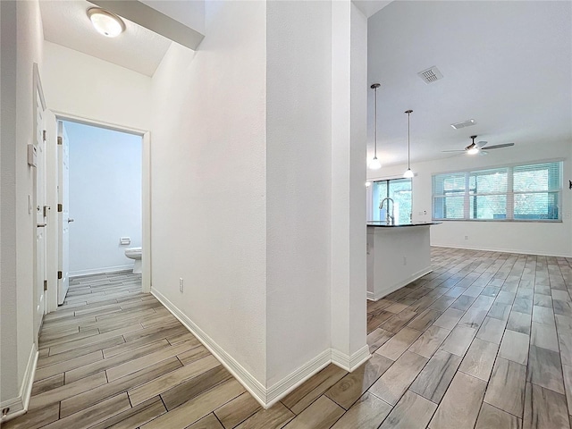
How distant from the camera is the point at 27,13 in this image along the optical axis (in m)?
1.48

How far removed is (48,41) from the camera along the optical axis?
2408 millimetres

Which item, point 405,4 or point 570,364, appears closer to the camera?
point 570,364

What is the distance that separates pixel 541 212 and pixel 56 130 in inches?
352

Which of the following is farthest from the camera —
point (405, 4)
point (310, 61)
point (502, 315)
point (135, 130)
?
point (135, 130)

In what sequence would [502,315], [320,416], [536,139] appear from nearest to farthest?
1. [320,416]
2. [502,315]
3. [536,139]

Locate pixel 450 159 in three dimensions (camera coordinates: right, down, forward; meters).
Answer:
(4.70, -1.57, 6.80)

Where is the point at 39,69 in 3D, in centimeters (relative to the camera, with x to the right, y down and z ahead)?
(-212, -125, 205)

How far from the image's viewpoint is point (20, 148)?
4.20 ft

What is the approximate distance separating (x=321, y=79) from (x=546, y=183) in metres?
7.06

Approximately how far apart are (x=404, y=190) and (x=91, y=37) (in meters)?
8.14

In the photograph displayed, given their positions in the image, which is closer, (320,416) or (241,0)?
(320,416)

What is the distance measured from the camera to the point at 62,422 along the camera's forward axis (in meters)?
1.12

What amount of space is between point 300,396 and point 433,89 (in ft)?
12.5

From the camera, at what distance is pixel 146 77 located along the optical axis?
2.99m

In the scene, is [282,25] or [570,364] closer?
[282,25]

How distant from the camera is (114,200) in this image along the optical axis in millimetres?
4172

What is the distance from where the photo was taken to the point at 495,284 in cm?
331

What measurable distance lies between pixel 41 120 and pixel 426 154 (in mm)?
7533

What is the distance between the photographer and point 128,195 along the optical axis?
14.1 feet

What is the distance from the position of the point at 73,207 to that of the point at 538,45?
246 inches

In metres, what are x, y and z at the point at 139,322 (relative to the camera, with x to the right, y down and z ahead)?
(-1.35, 0.99, 2.20)

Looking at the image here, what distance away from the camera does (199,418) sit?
1.15 metres
